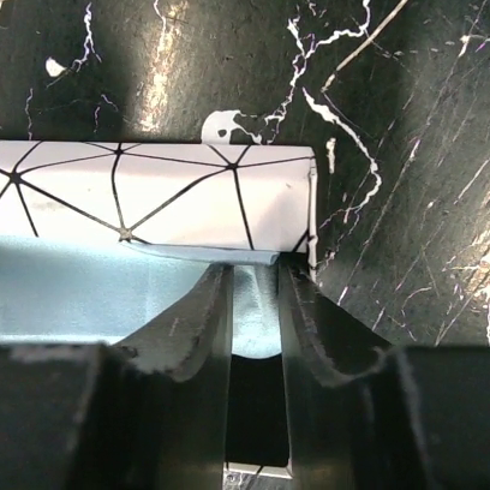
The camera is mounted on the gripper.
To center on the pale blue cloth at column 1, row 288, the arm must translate left.
